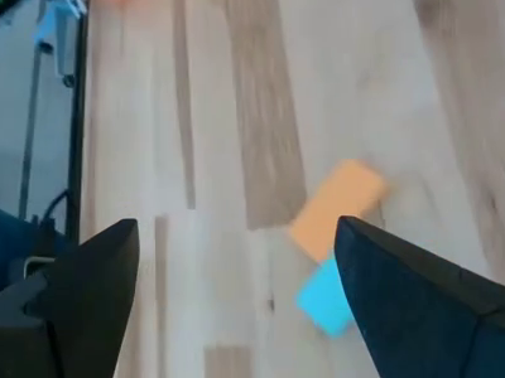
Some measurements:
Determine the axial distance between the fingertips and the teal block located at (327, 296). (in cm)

9.4 centimetres

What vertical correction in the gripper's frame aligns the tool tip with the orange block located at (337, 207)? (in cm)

down 5.1 centimetres

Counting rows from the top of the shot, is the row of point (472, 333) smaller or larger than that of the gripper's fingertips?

larger

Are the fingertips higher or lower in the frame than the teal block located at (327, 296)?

higher

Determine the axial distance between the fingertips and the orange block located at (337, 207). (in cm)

12.1 centimetres

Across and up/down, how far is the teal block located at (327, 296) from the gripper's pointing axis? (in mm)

right 61 millimetres, down 94 millimetres

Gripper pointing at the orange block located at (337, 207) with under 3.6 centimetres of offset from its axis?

no

